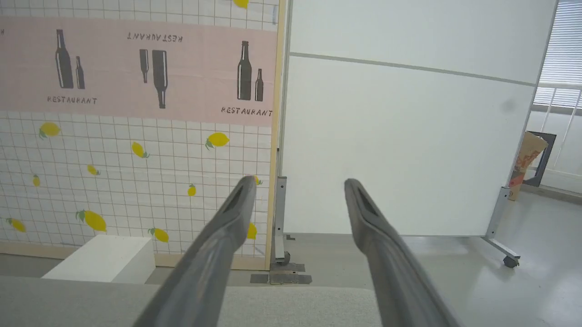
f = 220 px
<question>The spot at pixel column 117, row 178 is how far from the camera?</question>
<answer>80.0cm</answer>
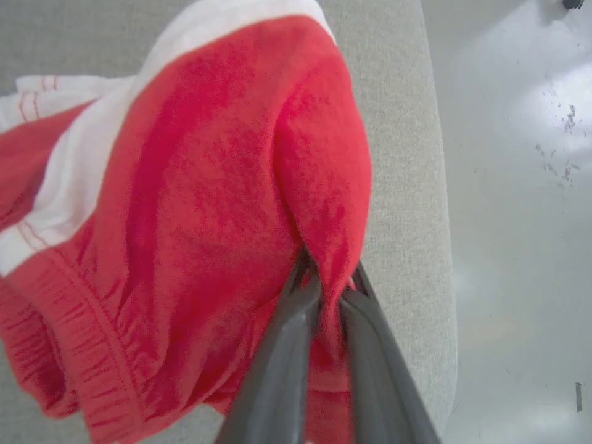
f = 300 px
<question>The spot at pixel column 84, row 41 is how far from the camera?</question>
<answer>15.1cm</answer>
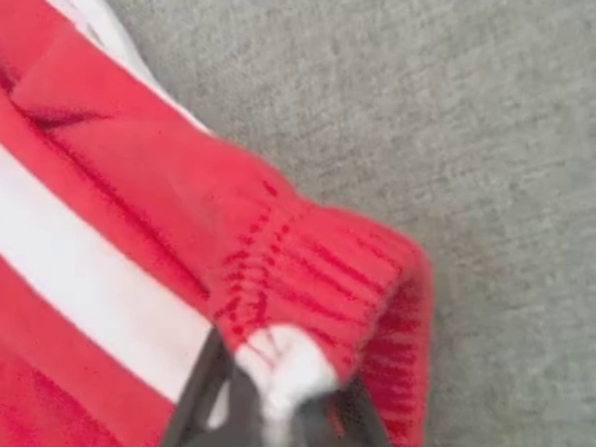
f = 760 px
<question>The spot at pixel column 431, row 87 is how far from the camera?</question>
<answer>11.2cm</answer>
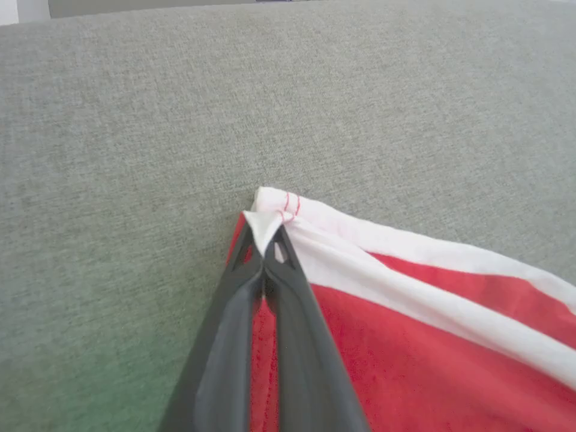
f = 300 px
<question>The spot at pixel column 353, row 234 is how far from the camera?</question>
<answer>13.7cm</answer>
